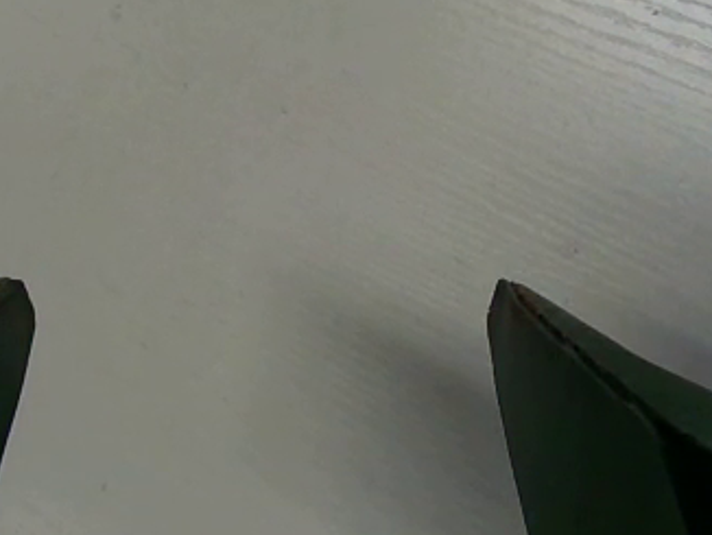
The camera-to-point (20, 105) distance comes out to 32.9 centimeters.
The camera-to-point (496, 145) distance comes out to 24.9 centimeters.
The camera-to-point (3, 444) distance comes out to 13.2 centimeters.
